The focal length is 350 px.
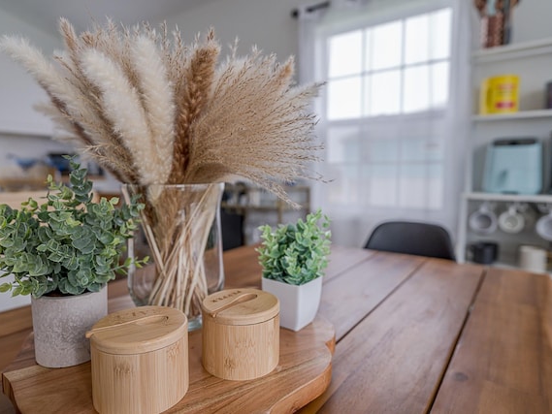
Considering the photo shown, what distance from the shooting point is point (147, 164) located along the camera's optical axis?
1.62 feet

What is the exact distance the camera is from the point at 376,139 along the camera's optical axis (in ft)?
8.30

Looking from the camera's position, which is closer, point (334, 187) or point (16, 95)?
point (334, 187)

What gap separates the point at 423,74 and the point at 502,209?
1.00 meters

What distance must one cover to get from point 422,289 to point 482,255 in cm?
131

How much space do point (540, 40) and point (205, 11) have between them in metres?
2.88

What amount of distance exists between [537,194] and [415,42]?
4.01ft

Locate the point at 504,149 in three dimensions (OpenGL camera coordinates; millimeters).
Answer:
(1257, 315, -1927)

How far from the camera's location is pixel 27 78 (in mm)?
3814

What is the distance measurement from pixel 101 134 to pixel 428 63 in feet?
7.67

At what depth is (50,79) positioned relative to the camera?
0.45 metres

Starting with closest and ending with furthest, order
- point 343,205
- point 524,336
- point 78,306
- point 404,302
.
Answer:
point 78,306 < point 524,336 < point 404,302 < point 343,205

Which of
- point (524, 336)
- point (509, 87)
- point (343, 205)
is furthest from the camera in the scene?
point (343, 205)

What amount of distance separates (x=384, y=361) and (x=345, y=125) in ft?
7.63

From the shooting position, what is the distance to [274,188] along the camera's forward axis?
489mm

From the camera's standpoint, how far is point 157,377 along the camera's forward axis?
0.36 m

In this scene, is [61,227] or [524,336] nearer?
[61,227]

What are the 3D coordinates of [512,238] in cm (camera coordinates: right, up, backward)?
(145, -20, -215)

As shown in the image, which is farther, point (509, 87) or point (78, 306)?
point (509, 87)

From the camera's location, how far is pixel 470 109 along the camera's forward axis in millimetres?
2128

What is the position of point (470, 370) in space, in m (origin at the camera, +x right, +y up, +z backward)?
(0.31, -0.26, -0.55)

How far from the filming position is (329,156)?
2.79 metres

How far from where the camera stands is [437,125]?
229 centimetres
